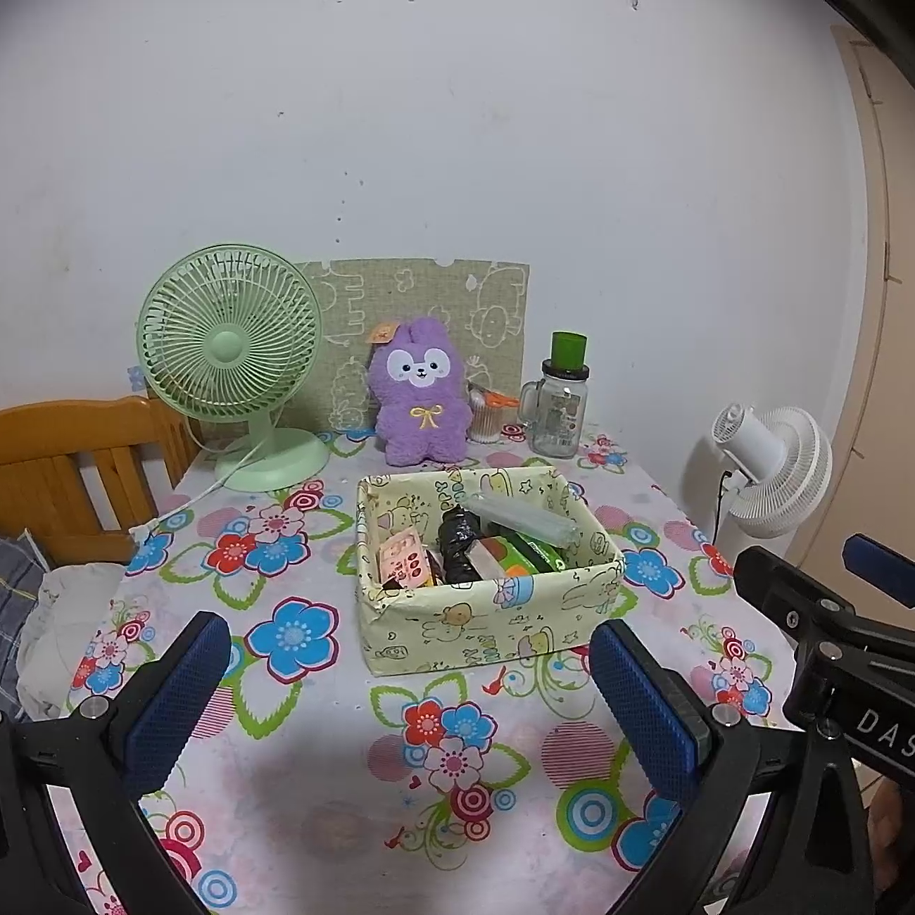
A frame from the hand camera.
### Is it true that the green desk fan is anywhere but the left half of the image?
no

### Someone sharing the camera's viewpoint is told to glance toward the green desk fan. With 12 o'clock straight ahead, should they glance nearer 9 o'clock or 3 o'clock?
9 o'clock

### If the wrist turned the camera toward the wooden headboard seen at (36, 455), would it be turning left or right?
left

### Which of the purple plush toy or the green lid does not have the other one to its right, from the camera's view?
the green lid

### Pulling the wooden headboard seen at (36, 455) toward the side edge of the photo it's farthest from: right or left?
right

